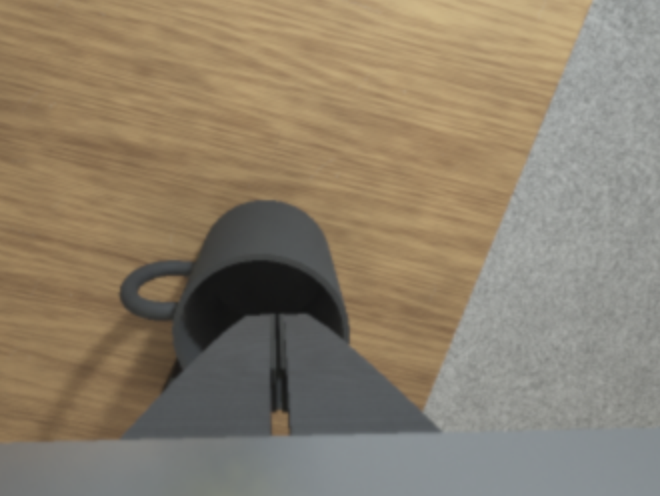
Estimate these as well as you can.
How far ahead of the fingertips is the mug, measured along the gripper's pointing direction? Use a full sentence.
The forward offset of the mug from the gripper's fingertips along the gripper's pointing direction is 18.5 centimetres.

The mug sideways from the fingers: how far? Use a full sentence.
To line the gripper up with the mug, it needs to move 1.7 centimetres left.

